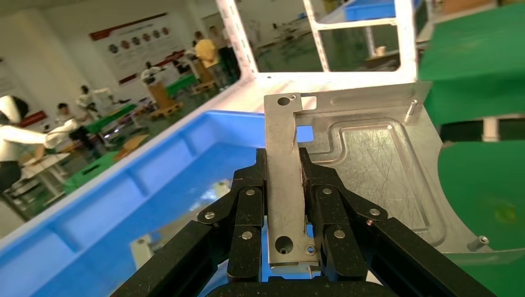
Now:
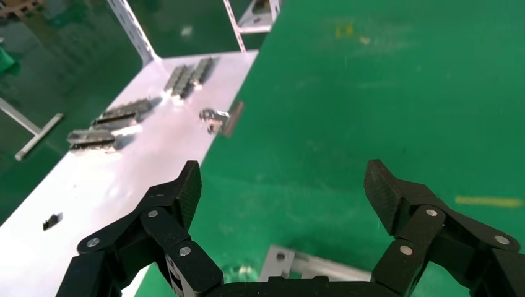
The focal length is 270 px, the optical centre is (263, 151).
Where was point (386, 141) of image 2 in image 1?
out of view
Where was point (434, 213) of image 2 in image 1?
on the gripper
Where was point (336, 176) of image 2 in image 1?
out of view
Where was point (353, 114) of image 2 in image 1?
out of view
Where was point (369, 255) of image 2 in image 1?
out of view
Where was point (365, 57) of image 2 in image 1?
out of view
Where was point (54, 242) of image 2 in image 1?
out of view
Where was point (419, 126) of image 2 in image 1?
out of view
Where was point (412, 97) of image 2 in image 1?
out of view
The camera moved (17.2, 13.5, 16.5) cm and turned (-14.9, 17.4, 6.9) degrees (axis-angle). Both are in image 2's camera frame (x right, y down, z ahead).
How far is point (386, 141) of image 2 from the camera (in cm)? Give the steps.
Same point in image 1: out of view, so can't triangulate
Depth by eye ≈ 32.8 cm
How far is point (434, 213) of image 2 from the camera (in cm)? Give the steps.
Same point in image 1: it moves with the camera, so can't triangulate
Depth by eye ≈ 10.5 cm
